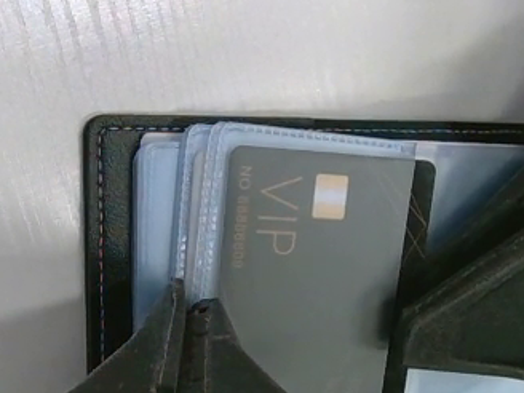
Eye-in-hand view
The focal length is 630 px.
**Question:** I need the card holder at pixel (112, 139) at the black card. Do I move it left or right in the picture?
**Answer:** right

**Question:** Relative to the photo, should the black card be pushed down or up so it arrives at the card holder at pixel (112, 139)?
**Answer:** up

